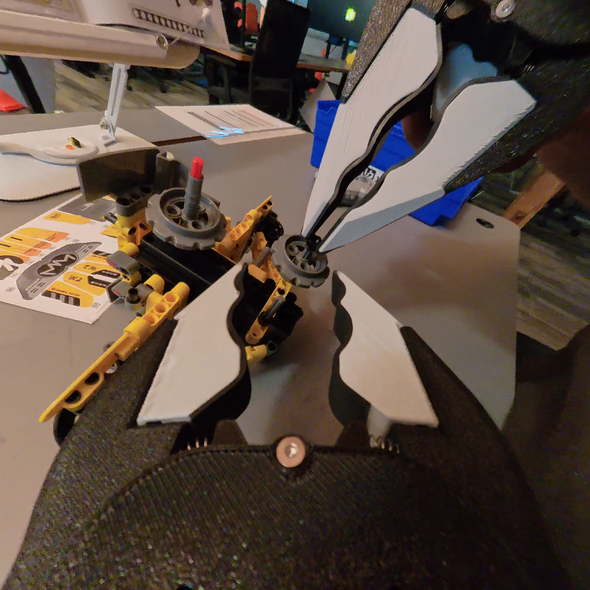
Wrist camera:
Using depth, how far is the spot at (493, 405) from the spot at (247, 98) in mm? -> 2254 mm
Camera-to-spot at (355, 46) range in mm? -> 4569 mm
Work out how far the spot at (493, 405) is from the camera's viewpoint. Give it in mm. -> 212 mm
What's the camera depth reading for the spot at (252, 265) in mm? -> 159 mm
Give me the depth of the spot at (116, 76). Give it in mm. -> 312 mm
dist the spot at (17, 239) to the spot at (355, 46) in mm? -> 6423 mm
